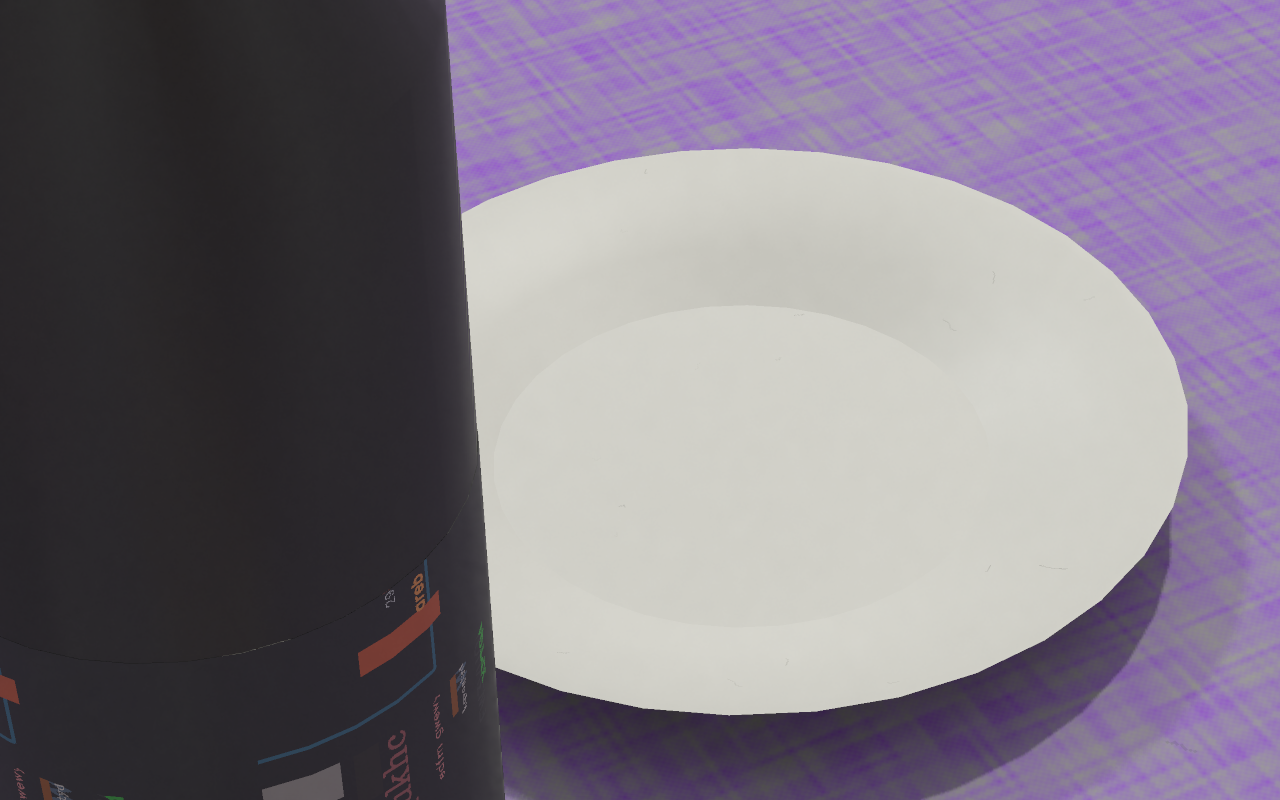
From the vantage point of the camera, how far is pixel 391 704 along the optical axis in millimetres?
456

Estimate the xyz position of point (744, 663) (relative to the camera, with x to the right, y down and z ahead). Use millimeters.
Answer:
(21, 54, 635)

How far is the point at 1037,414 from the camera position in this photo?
699mm

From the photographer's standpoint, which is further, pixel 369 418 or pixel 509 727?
pixel 509 727

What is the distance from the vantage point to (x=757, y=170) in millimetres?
759

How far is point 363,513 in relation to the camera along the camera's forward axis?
0.431m

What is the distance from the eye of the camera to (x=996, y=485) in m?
0.687

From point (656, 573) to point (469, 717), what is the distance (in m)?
0.192

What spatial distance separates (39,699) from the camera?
0.442 m

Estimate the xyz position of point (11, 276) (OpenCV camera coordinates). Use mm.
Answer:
(-79, -16, 391)

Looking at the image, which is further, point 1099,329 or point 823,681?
point 1099,329

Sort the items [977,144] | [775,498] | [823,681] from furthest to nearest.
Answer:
1. [977,144]
2. [775,498]
3. [823,681]

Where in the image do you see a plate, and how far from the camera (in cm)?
[800, 429], 70.4 cm

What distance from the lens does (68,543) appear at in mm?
420

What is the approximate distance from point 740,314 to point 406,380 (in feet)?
1.040

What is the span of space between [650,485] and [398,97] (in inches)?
11.68

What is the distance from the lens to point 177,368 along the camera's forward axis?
1.315ft

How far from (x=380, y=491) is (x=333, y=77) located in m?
0.066
